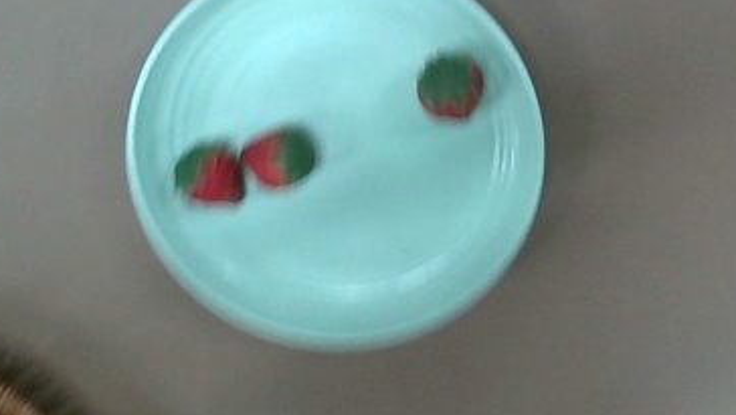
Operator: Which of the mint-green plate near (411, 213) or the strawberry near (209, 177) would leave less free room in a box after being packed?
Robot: the mint-green plate
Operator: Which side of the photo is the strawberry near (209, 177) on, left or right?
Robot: left
